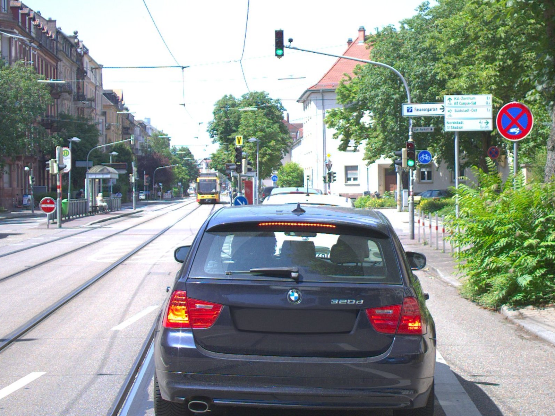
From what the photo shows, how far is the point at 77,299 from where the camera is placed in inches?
660

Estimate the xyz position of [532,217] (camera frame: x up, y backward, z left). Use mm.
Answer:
(-123, -16236, -3491)

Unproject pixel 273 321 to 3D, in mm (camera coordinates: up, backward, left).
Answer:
(-640, -6733, 24)

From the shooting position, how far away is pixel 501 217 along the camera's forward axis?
55.3ft

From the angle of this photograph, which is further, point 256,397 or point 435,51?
point 435,51

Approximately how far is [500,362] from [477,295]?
22.0 ft

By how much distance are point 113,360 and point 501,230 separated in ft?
26.8

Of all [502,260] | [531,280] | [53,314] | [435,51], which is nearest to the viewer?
[53,314]

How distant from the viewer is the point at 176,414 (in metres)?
7.30

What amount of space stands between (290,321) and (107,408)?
2.20 meters

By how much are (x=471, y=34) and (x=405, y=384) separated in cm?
3946

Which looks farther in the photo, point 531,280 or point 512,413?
point 531,280

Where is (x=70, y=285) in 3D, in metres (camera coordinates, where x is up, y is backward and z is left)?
(-1.24, -19.14, 3.33)

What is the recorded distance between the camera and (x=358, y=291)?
6.73 metres

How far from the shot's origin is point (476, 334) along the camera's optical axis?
13.5 m

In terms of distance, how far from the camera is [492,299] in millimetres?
16681

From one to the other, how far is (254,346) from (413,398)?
0.95 metres

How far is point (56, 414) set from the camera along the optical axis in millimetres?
8141

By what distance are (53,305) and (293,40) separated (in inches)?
872

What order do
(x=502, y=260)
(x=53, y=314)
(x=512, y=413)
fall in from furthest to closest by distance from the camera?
(x=502, y=260)
(x=53, y=314)
(x=512, y=413)

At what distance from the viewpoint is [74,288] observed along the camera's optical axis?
732 inches

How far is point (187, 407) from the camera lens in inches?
265

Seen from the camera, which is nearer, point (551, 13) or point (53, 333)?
point (53, 333)
